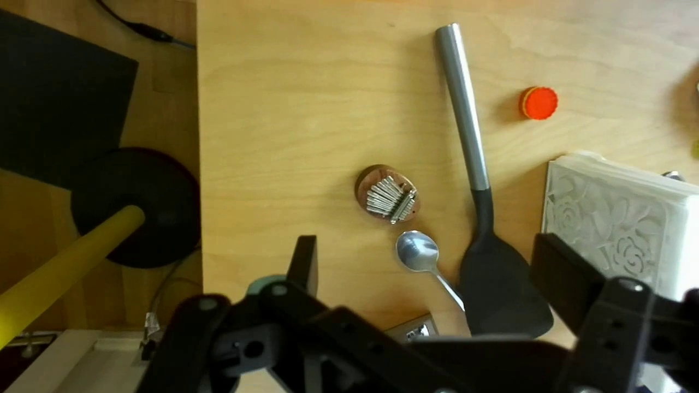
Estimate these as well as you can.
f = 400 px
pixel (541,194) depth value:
43.9 centimetres
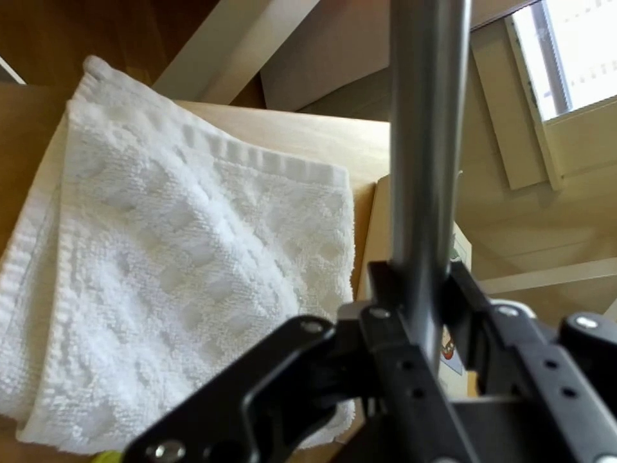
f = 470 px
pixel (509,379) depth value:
10.0 centimetres
